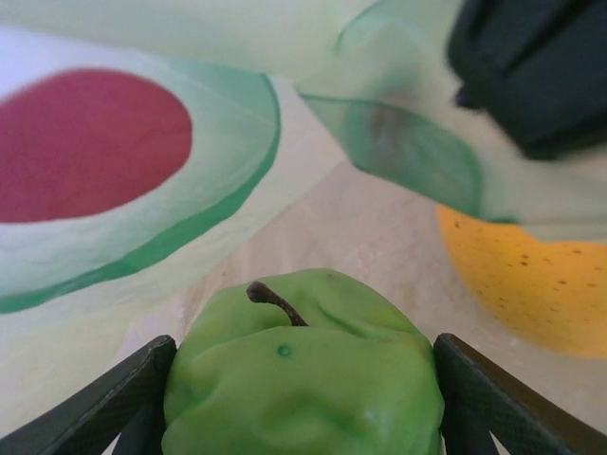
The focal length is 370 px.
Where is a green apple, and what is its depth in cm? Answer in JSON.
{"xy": [303, 389], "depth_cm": 7.1}
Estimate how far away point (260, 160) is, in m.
0.228
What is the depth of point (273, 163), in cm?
22.4
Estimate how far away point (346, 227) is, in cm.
18.2
